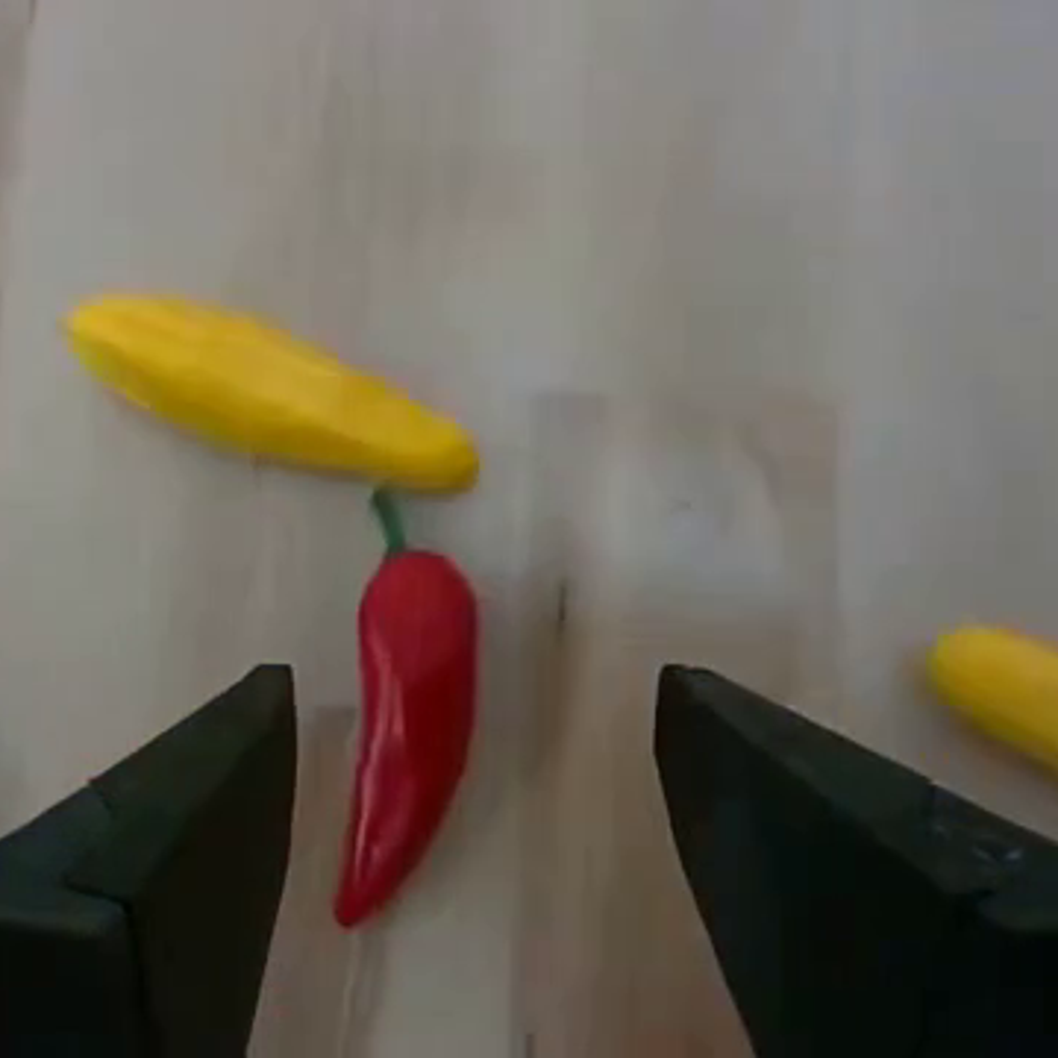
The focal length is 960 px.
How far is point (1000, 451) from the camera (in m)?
0.131
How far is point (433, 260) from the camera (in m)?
0.145
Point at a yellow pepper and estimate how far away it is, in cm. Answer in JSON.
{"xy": [192, 357], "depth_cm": 13.3}
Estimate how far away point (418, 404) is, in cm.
14.3
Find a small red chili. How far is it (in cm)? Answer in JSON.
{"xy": [421, 603], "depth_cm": 13.0}
